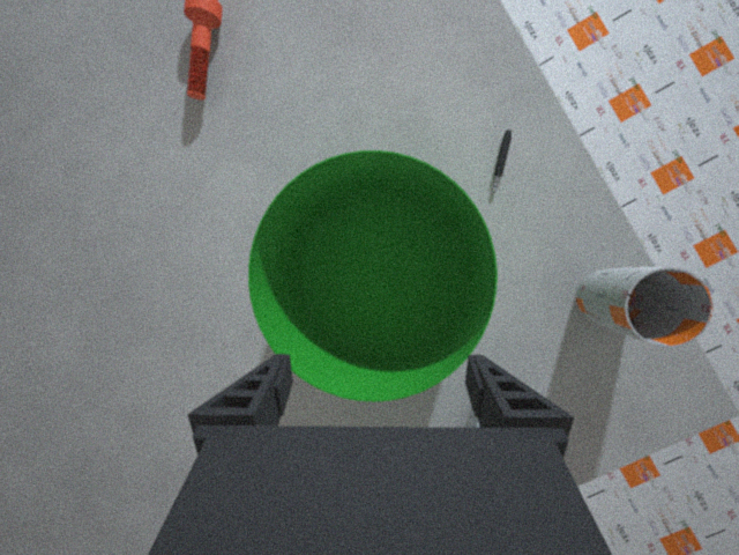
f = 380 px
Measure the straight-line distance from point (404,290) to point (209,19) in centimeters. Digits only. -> 29.0
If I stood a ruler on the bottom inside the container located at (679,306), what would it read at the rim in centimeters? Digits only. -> 7.6
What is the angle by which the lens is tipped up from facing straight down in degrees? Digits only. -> 8
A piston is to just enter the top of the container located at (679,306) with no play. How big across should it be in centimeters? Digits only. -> 4.7
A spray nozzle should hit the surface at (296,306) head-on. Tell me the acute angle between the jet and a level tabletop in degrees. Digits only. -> 0
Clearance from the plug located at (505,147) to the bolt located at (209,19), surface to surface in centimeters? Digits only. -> 26.0
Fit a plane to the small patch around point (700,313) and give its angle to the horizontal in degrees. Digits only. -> 90
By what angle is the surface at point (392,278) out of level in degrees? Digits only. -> 0
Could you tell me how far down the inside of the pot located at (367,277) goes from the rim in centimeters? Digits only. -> 10.5
